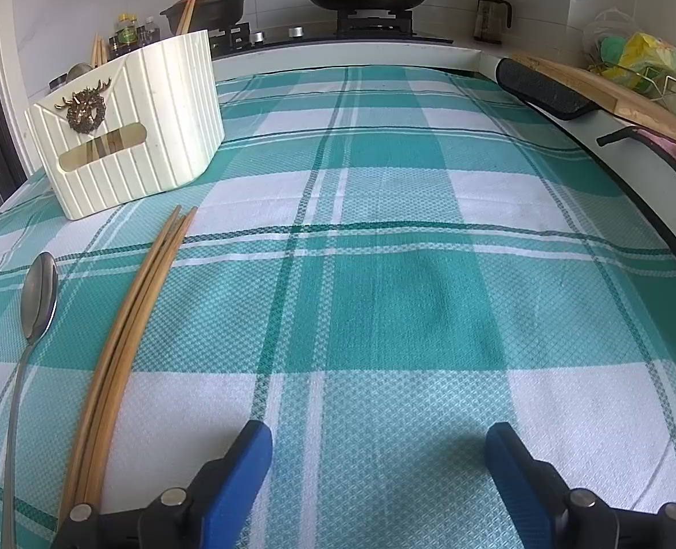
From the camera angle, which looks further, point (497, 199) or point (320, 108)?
point (320, 108)

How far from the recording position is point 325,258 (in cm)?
18.0

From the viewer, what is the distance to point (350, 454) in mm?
106

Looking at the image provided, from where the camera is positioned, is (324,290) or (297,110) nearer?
(324,290)

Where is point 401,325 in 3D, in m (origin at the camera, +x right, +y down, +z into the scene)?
(0.027, 0.021, 0.145)

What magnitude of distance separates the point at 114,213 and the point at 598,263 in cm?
35.5

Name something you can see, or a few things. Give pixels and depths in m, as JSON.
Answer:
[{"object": "cream holder", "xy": [143, 124], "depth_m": 0.223}]

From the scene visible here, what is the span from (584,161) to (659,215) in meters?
0.119

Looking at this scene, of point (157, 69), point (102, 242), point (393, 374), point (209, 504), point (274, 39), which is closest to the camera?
point (209, 504)

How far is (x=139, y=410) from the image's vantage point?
124 mm

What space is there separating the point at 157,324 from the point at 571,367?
7.63 inches

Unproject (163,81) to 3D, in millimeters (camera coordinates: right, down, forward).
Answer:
(-129, -145, 207)

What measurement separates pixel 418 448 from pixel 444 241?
11.4 centimetres

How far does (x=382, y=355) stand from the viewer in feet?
0.441

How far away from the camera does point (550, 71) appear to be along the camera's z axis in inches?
12.91

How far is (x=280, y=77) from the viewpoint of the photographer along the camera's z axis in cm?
56.1

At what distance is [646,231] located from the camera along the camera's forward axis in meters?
0.194

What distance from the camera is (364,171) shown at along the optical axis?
252mm
